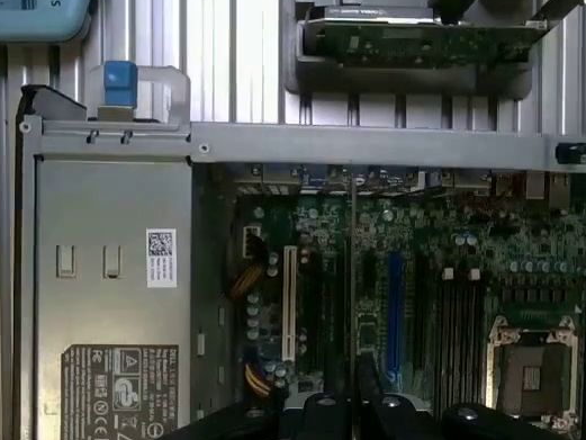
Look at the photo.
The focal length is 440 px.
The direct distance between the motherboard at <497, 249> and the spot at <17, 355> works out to 32.2 cm.
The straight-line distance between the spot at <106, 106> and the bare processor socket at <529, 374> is 35.3 cm.
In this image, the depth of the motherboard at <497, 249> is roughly 34.5 cm.
